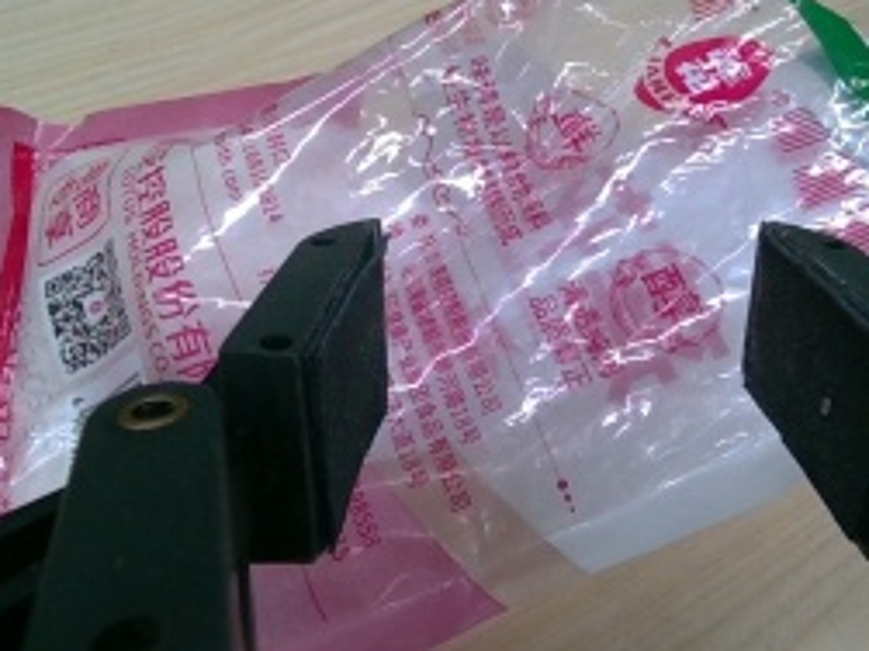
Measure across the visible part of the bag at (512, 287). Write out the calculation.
True span ≈ 10.8 cm
Edge pixels: (430, 19), (599, 568)
Apparent span = √((599 − 430)² + (568 − 19)²) = 574 px
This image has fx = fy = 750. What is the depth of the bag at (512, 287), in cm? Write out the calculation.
Depth = focal length × true span ÷ apparent span = 750 × 10.8 ÷ 574 = 14.1 cm
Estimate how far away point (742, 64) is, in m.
0.15
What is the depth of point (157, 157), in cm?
15.2
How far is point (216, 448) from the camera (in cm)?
6.6
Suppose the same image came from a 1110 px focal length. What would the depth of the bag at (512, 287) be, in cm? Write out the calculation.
Depth = focal length × true span ÷ apparent span = 1110 × 10.8 ÷ 574 = 20.9 cm
